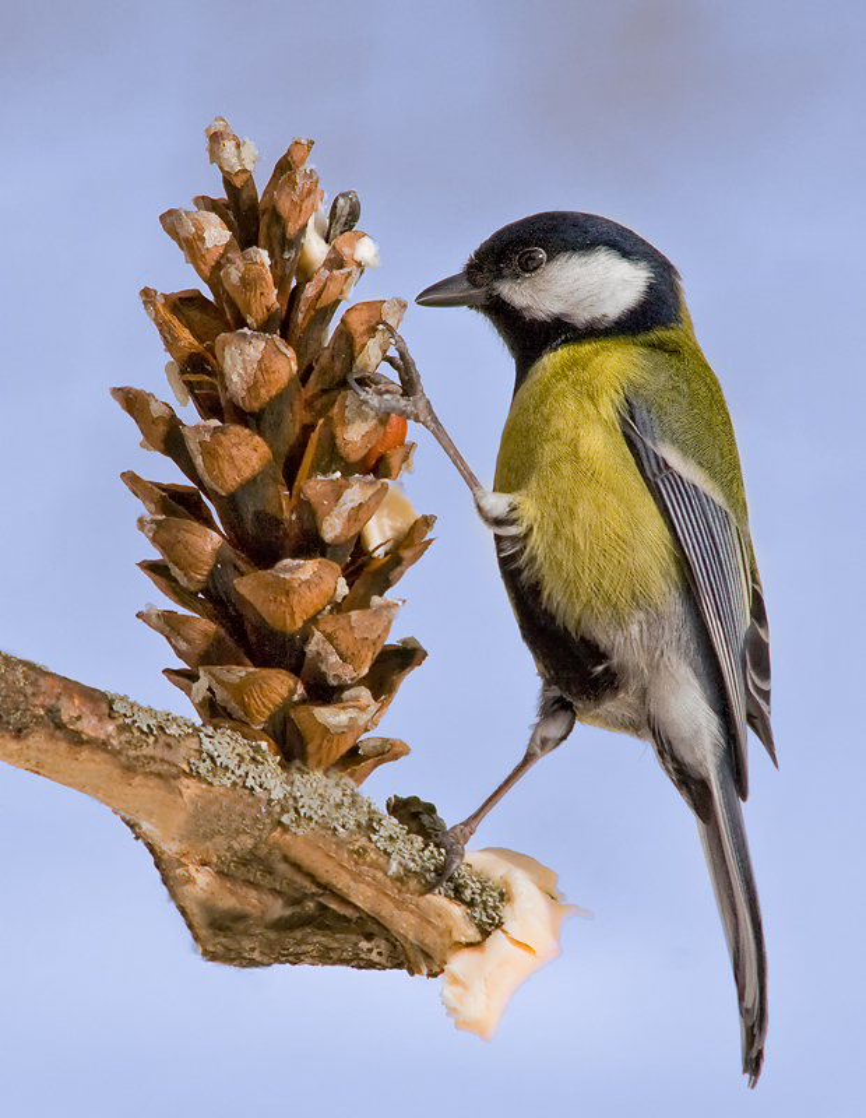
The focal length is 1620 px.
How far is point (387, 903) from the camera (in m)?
0.220
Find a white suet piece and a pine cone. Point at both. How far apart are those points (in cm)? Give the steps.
White suet piece: at (507, 944), depth ≈ 22.6 cm
Pine cone: at (281, 470), depth ≈ 21.3 cm
Gap across the image ≈ 7.2 cm
Depth gap = 22.6 - 21.3 = 1.3 cm
Total distance = √(gap across the image² + depth gap²) = √(7.2² + 1.3²) = 7.3 cm
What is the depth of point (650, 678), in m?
0.290
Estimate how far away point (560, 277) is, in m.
0.312
